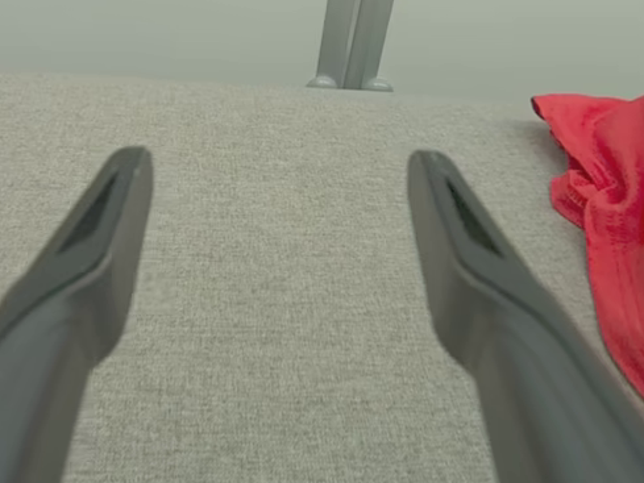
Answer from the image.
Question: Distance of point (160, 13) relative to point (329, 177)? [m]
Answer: 0.440m

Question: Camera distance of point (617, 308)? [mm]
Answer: 287mm

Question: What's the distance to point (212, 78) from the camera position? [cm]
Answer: 74.4cm

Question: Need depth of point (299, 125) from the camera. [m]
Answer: 0.394m

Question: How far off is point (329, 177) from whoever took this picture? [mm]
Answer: 347mm

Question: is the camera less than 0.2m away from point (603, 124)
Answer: nope

